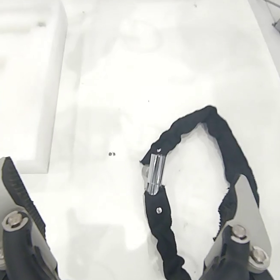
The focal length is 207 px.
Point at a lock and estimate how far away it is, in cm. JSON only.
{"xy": [156, 171], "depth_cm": 24.5}
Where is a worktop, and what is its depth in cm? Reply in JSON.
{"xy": [174, 46], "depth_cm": 36.1}
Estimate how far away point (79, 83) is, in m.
0.33
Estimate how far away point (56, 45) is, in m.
0.33
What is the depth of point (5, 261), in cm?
7.2
